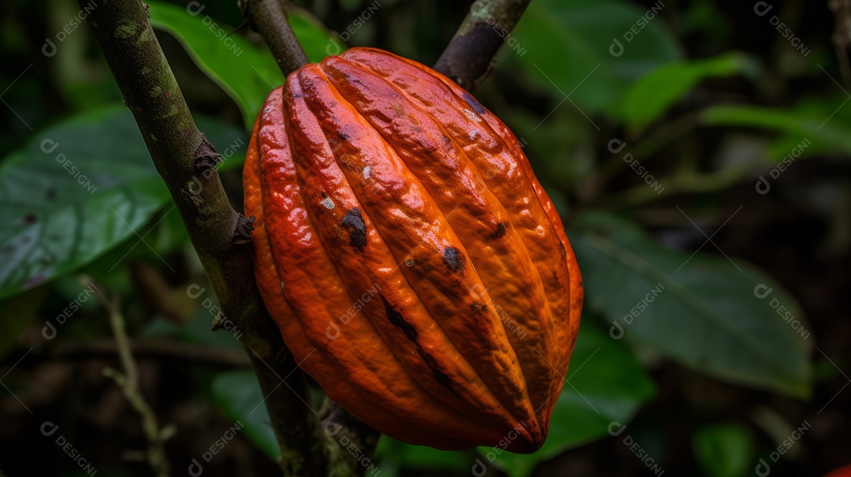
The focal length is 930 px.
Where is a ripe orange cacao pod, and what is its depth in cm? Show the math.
Position in the image: (411, 252)
Endpoints: (306, 65), (523, 449)
Size in the image = √((523 − 306)² + (449 − 65)²) = 441 px
Physical size ≈ 16.3 cm
Depth = focal length × physical size / size in the image = 930 × 16.3 / 441 = 34.4 cm
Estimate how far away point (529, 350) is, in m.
0.347
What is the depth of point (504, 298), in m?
0.344
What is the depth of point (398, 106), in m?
0.349
